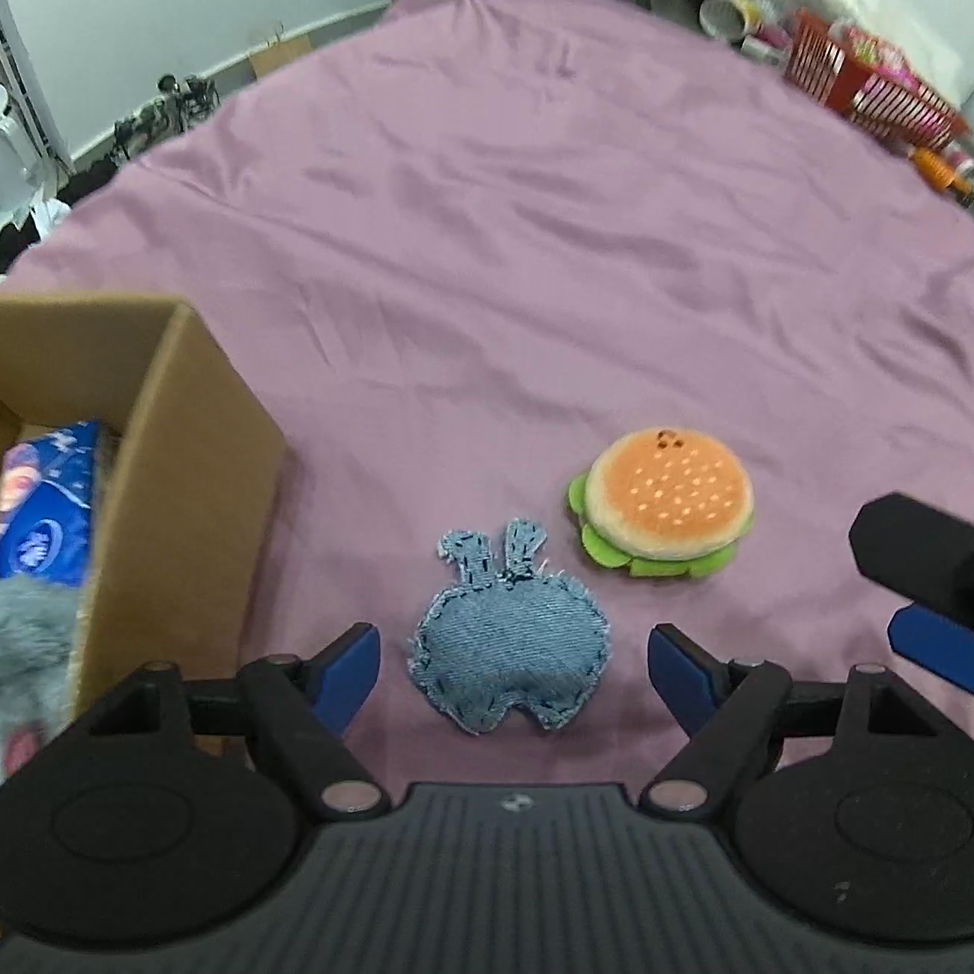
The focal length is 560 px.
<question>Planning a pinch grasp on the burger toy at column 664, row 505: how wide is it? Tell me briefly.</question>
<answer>I'd estimate 63 mm.</answer>
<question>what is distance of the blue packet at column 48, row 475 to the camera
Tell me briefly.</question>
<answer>About 154 mm.</answer>
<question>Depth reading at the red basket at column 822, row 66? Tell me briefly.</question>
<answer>I'd say 335 mm.</answer>
